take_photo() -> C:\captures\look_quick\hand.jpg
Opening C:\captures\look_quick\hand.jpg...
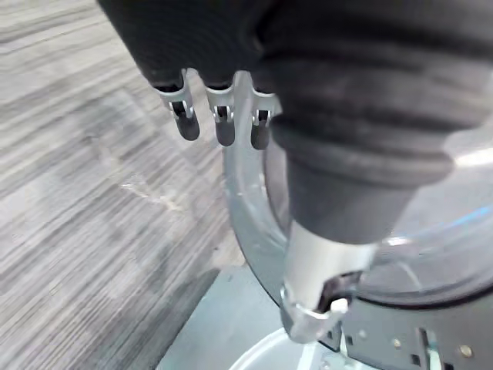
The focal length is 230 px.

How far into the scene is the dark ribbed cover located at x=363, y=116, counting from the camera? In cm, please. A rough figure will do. approx. 5 centimeters
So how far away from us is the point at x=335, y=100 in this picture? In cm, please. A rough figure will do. approx. 5 centimeters
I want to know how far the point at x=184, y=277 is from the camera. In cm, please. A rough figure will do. approx. 53 centimeters
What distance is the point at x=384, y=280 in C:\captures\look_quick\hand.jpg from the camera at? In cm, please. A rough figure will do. approx. 19 centimeters
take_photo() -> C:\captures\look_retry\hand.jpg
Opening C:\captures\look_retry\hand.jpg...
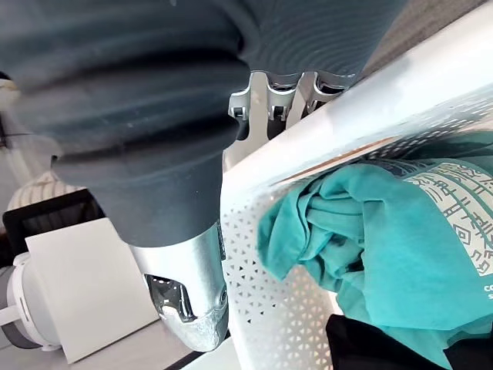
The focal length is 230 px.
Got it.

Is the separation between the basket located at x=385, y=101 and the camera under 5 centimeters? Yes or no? no
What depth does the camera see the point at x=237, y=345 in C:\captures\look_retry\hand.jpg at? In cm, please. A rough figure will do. approx. 22 centimeters
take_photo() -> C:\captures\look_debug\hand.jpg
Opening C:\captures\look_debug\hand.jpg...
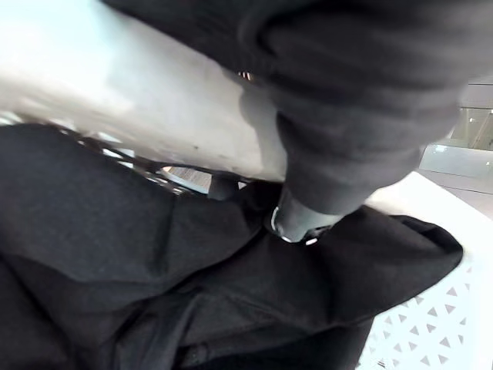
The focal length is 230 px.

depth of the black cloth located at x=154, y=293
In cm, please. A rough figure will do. approx. 9 centimeters
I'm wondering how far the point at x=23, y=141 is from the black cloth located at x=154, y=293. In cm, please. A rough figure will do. approx. 7 centimeters
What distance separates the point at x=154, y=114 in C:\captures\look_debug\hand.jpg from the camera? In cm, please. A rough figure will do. approx. 7 centimeters
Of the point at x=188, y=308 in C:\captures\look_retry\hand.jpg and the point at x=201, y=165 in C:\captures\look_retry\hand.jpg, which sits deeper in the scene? the point at x=188, y=308 in C:\captures\look_retry\hand.jpg
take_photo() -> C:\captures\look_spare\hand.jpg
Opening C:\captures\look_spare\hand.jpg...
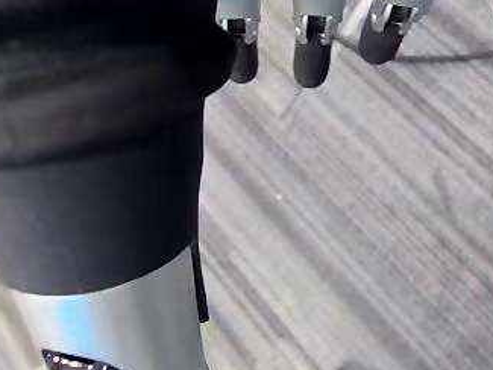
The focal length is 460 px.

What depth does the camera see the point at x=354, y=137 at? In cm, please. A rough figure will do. approx. 54 centimeters
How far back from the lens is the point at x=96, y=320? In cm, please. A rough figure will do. approx. 7 centimeters
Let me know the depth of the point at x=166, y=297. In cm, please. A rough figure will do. approx. 8 centimeters
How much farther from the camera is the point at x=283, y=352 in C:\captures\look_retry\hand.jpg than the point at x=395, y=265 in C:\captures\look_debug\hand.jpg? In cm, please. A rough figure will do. 14 centimeters
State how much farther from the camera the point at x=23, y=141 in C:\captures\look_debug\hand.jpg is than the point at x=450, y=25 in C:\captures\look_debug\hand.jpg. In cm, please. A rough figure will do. approx. 4 centimeters
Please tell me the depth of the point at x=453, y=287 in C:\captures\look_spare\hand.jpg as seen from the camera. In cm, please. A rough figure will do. approx. 50 centimeters
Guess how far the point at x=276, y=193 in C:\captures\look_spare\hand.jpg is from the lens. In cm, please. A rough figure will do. approx. 61 centimeters
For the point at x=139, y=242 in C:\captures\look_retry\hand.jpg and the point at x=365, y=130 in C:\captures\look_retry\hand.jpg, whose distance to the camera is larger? the point at x=365, y=130 in C:\captures\look_retry\hand.jpg
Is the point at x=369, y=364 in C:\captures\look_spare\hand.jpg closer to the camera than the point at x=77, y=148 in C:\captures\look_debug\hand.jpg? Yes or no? no
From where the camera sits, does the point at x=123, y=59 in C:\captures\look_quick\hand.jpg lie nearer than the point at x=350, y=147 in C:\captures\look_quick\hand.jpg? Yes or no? no
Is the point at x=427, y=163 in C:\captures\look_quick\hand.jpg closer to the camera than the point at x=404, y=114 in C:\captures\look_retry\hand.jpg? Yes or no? yes
